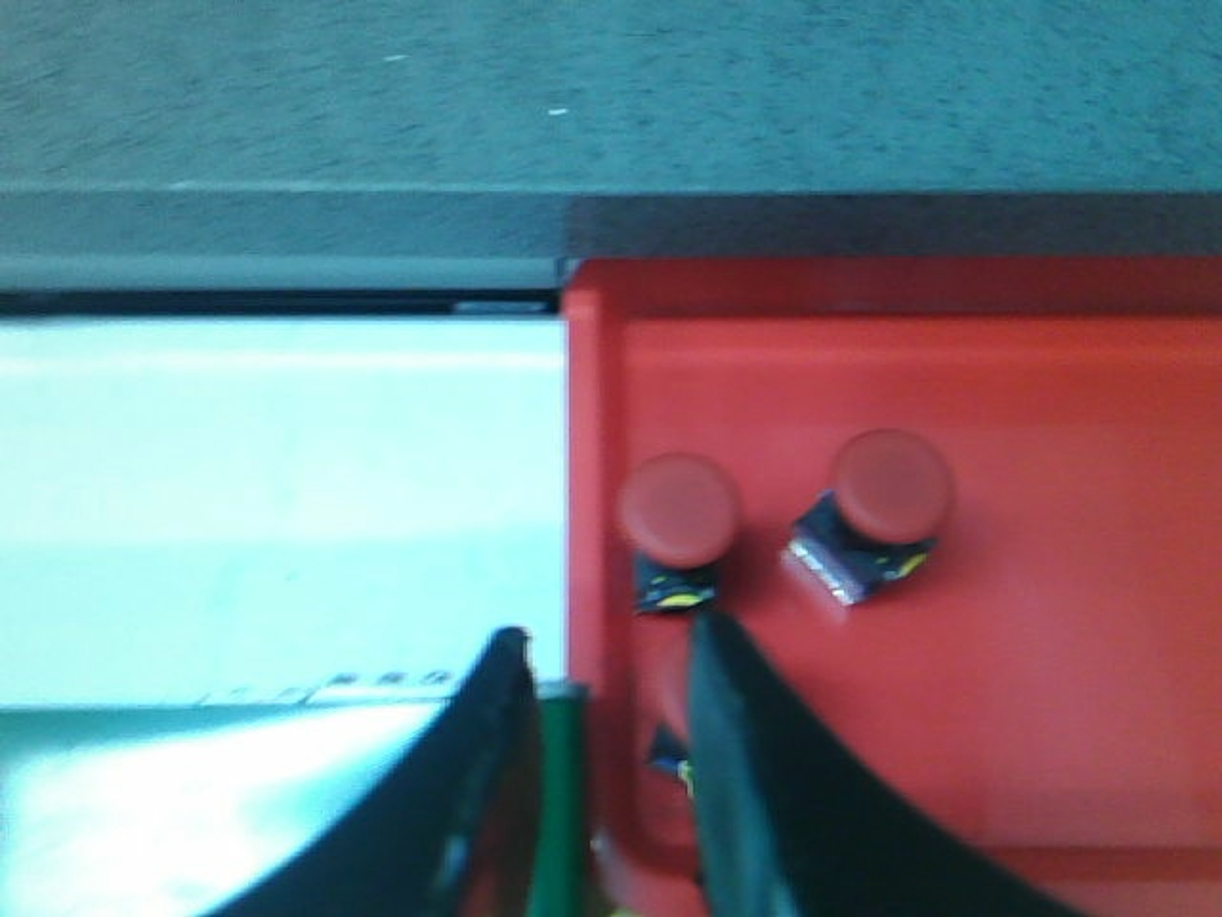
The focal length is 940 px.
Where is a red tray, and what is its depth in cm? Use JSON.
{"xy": [1028, 686], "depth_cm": 33.9}
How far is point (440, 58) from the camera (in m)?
0.349
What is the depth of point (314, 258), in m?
0.380
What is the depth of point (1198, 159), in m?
0.326
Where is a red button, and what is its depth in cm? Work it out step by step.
Location: (892, 482)
Edge pixels: (833, 487), (951, 487)
Size in pixels = 951 - 833 = 118 px
Real size ≈ 3.6 cm
Distance from the camera = focal length · real size / size in pixels = 940 · 3.6 / 118 = 28.7 cm
